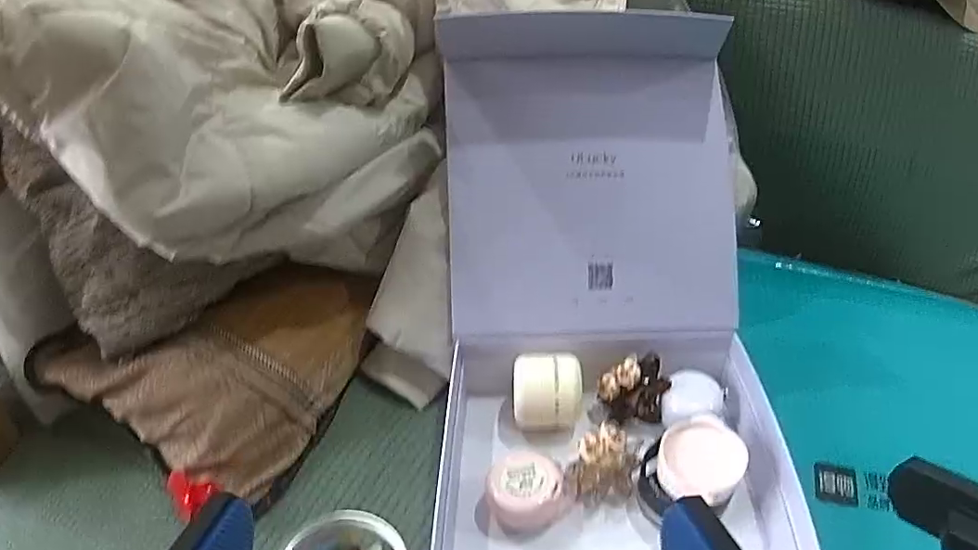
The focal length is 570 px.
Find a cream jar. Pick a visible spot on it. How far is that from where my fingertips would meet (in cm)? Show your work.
Where the fingertips would meet: pixel (458, 487), depth ≈ 13.1 cm
Cream jar: pixel (547, 390), depth ≈ 38.3 cm
Forward = object depth - fingertip depth = 38.3 - 13.1 = 25.2 cm
Right of the fingertips ≈ 6.0 cm
Down from the fingertips ≈ 0.0 cm
Straight-line distance = √(forward² + right² + down²) = √(25.2² + 6.0² + 0.0²) = 25.9 cm
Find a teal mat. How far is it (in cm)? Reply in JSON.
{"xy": [894, 392], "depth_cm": 39.6}
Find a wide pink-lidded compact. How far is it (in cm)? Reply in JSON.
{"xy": [701, 466], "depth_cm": 31.2}
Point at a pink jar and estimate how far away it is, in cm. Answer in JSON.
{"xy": [524, 490], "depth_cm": 33.6}
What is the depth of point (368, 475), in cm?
40.4
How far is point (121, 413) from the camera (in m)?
0.39
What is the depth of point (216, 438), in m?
0.39
